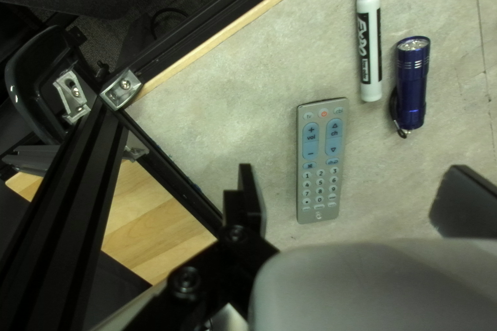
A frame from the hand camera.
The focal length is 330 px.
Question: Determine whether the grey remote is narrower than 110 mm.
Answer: Yes

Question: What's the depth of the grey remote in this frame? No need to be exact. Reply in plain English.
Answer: 337 mm or so.

